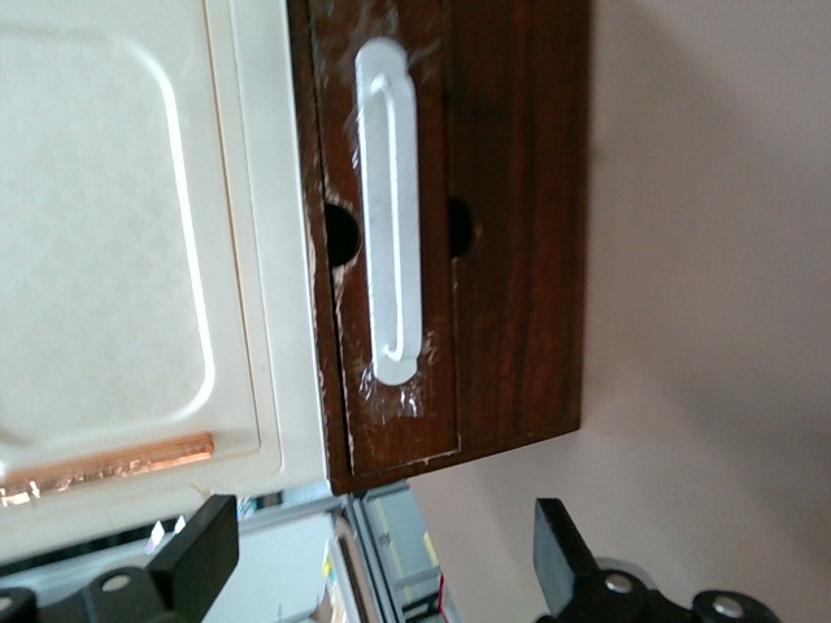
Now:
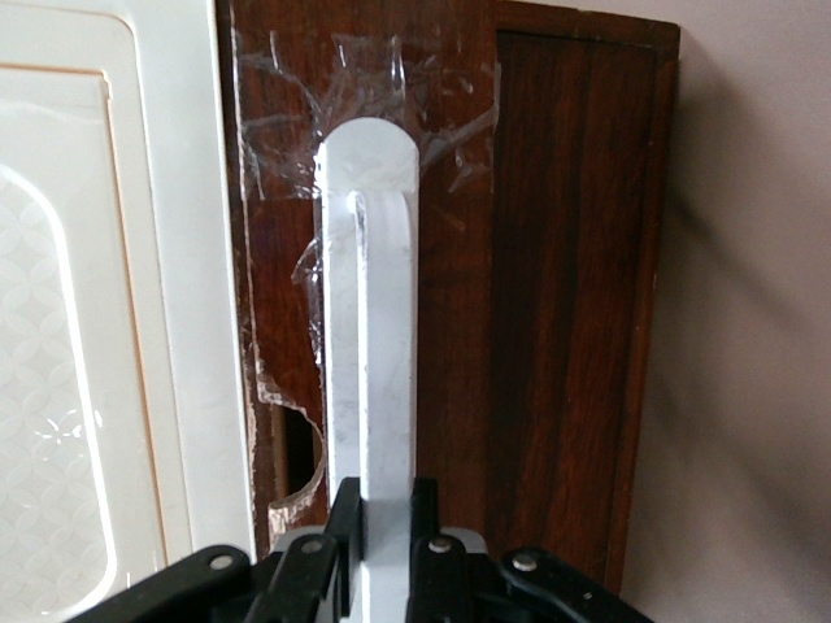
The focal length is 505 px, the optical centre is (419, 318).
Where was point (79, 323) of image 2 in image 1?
[184, 170]
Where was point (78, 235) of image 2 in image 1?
[183, 99]
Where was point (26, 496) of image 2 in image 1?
[144, 316]
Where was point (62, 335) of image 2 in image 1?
[171, 180]
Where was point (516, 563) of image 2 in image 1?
on the gripper
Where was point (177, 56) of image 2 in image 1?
out of view
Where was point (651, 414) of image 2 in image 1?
[593, 251]
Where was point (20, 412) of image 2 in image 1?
[139, 244]
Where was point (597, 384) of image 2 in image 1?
[554, 227]
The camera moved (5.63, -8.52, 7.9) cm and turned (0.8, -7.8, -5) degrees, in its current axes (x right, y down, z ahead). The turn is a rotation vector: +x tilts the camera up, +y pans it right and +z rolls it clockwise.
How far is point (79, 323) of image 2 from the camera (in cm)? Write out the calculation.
Match in image 1: (184, 170)
Lens distortion: small
Corrected for the turn = (184, 170) rotated by (-0.8, 7.8, 5) degrees = (276, 169)
Parallax in x = 276 - 79 = 197 px
Pixels from centre = 276 - 419 = -143 px
Depth = (focal length * move right - pixels from centre * move ahead) / parallax = (505 * 5.63 - (-143) * 7.9) / 197 = (2843.15 - (-1129.7)) / 197 = 3972.85 / 197 = 20.2 cm
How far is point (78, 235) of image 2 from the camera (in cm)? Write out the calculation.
Match in image 1: (183, 99)
Lens distortion: small
Corrected for the turn = (183, 99) rotated by (-0.8, 7.8, 5) degrees = (281, 102)
Parallax in x = 281 - 78 = 203 px
Pixels from centre = 281 - 419 = -138 px
Depth = (focal length * move right - pixels from centre * move ahead) / parallax = (505 * 5.63 - (-138) * 7.9) / 203 = (2843.15 - (-1090.2)) / 203 = 3933.35 / 203 = 19.4 cm
